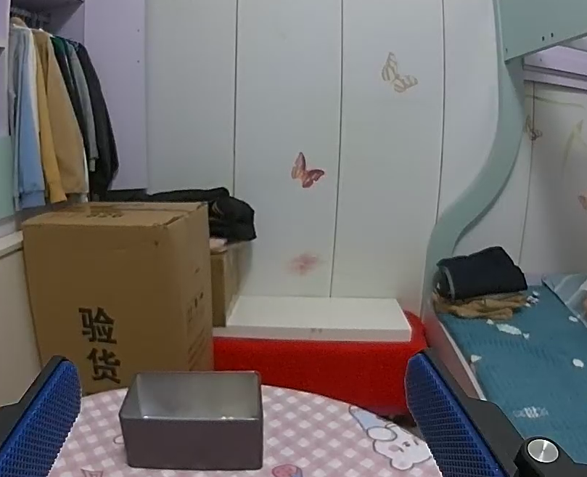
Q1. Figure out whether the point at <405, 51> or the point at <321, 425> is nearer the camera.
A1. The point at <321, 425>

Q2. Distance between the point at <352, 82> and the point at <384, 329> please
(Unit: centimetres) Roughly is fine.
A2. 91cm

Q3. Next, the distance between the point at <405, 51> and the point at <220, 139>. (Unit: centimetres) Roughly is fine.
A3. 80cm

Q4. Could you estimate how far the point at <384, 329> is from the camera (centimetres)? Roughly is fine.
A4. 149cm

